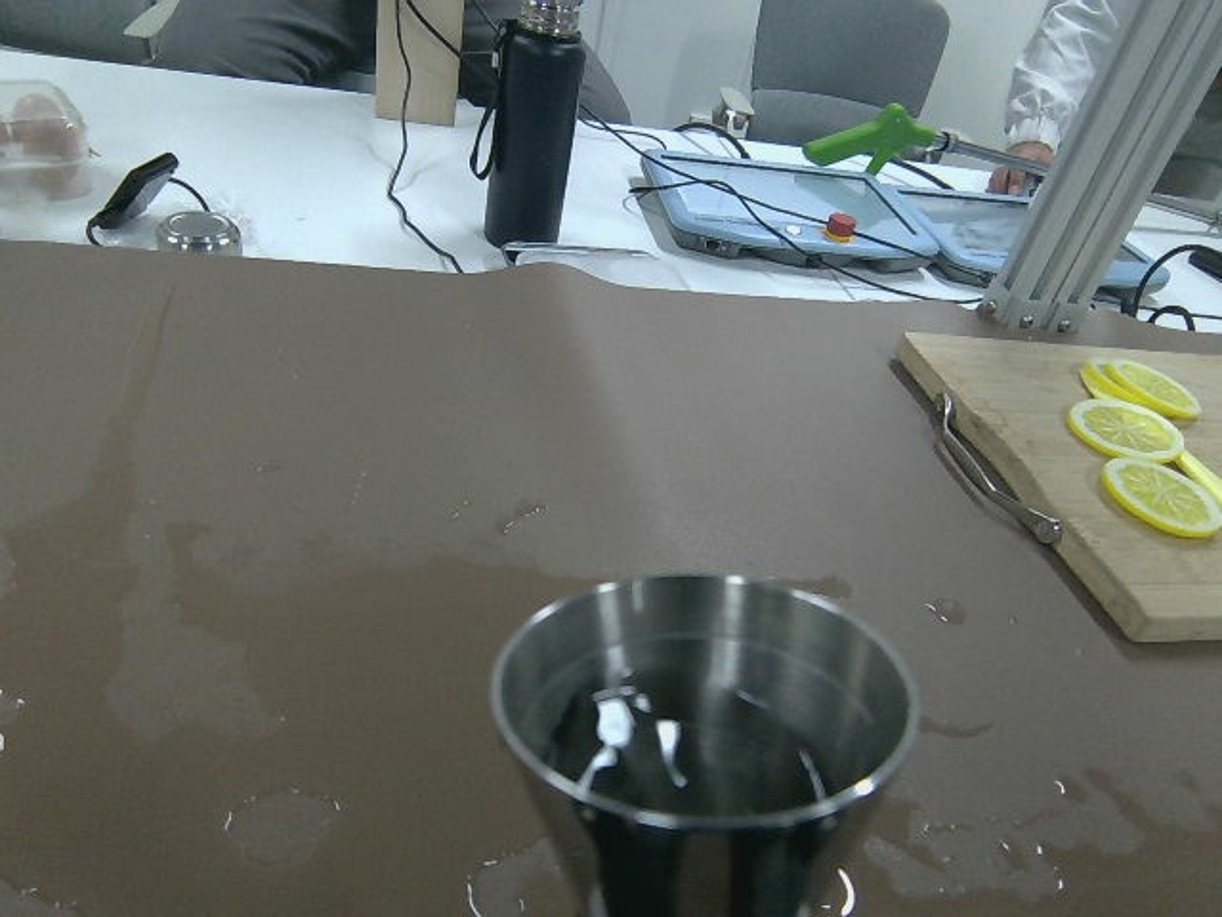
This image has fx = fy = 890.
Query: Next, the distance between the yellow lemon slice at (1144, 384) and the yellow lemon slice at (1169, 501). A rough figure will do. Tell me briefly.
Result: roughly 0.13m
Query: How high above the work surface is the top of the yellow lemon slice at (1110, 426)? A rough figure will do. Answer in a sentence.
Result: It reaches 0.03m.
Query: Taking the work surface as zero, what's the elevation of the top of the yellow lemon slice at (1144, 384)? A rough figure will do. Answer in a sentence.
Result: It reaches 0.03m.
